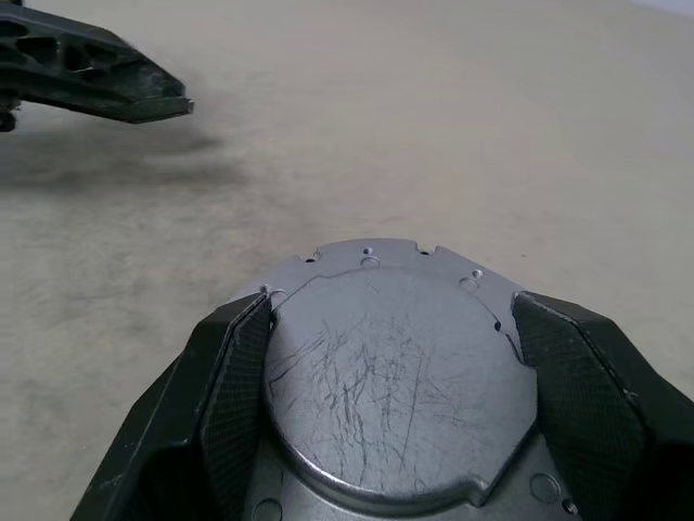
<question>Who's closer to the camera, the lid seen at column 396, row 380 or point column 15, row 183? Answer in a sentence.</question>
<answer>From the camera's viewpoint, the closer of the lid seen at column 396, row 380 and point column 15, row 183 is the lid seen at column 396, row 380.</answer>
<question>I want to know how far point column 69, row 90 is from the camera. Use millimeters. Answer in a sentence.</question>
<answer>In camera coordinates, point column 69, row 90 has a depth of 155 millimeters.</answer>
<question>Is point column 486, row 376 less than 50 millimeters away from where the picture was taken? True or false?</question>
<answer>false</answer>
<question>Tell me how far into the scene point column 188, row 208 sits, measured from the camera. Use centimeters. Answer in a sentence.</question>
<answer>Looking through the camera, point column 188, row 208 is about 17.3 centimeters away.</answer>
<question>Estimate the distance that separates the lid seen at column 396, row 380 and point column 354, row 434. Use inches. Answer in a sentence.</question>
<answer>In the real scene, the lid seen at column 396, row 380 and point column 354, row 434 are separated by 0.6 inches, point to point.</answer>
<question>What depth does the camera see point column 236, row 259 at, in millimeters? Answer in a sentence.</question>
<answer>The z-distance from the camera to point column 236, row 259 is 154 millimeters.</answer>
